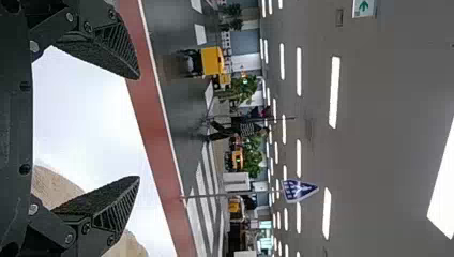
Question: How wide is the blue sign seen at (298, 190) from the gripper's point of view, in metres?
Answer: 0.454 m

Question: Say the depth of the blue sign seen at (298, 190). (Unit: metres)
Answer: 3.301 m

